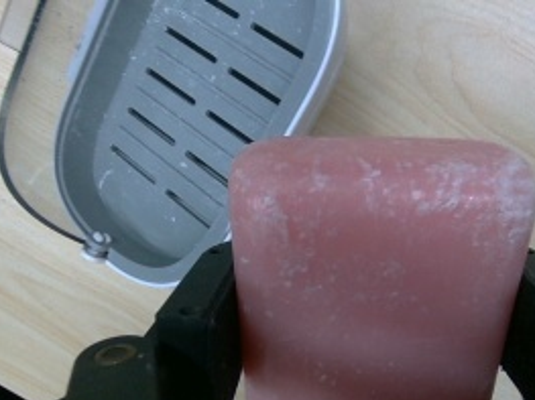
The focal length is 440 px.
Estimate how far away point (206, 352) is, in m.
0.070
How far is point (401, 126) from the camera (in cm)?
18.4
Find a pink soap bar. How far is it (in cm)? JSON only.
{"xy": [381, 224], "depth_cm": 7.2}
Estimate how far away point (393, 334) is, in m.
0.079
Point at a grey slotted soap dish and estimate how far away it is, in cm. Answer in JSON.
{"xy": [204, 76], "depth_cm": 15.5}
